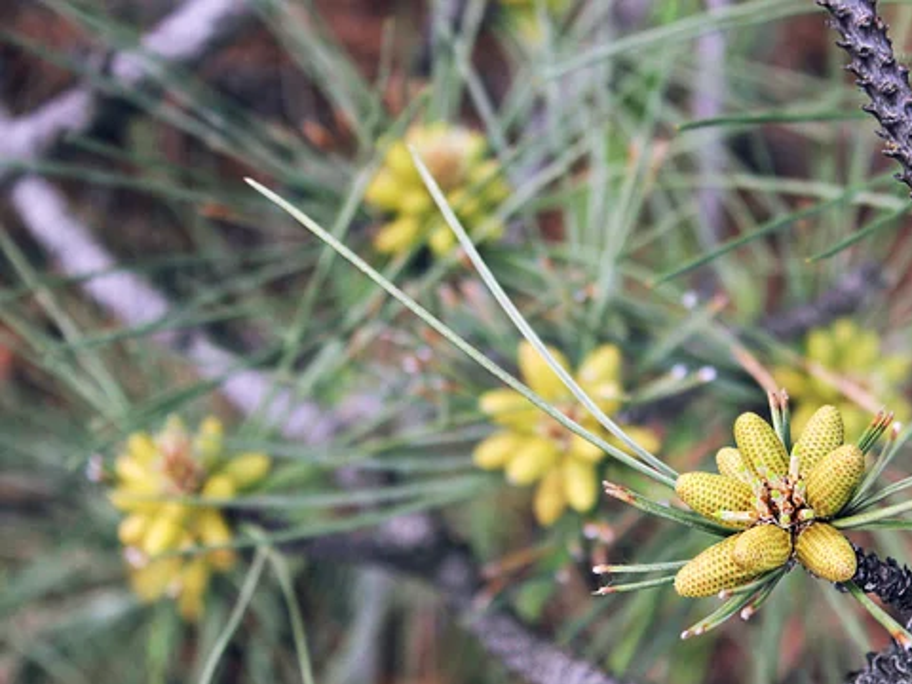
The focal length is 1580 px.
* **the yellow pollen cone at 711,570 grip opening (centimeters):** 0.8
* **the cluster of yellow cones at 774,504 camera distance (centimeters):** 32.3
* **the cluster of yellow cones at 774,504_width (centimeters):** 3.7
